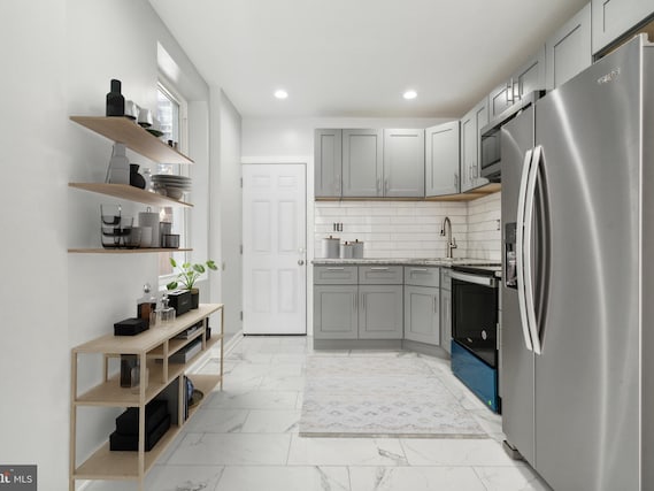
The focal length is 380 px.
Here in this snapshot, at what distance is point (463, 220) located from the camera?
454cm

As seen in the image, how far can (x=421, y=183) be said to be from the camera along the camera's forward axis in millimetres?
4251

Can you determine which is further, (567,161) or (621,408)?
(567,161)

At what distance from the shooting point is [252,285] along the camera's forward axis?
460 cm

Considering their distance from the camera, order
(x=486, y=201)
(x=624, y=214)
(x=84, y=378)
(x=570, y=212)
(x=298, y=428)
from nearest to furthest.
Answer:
(x=624, y=214)
(x=570, y=212)
(x=84, y=378)
(x=298, y=428)
(x=486, y=201)

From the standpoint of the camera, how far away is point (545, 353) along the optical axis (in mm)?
1603

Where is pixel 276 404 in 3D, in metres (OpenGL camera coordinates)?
(-0.36, -1.11, -2.65)

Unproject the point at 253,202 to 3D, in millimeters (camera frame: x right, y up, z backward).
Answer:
(-900, 521, -4597)

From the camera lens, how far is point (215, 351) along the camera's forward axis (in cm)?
370

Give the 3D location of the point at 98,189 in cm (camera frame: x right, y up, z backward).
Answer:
(-100, 25, -164)

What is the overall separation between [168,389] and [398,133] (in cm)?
340

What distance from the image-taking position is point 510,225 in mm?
1918

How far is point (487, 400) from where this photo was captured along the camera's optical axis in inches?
103

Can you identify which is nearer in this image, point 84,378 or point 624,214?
point 624,214

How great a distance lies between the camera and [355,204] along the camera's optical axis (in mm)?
4548

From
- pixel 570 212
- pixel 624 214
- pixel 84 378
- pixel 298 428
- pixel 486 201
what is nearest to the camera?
pixel 624 214

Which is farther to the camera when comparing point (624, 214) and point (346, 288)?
point (346, 288)

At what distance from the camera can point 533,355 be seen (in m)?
1.70

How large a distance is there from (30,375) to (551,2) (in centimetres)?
336

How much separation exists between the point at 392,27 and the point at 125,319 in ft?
8.44

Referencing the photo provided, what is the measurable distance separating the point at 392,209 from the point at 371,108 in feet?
3.90

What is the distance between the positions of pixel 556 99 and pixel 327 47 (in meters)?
1.95

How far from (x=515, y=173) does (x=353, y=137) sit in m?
2.58
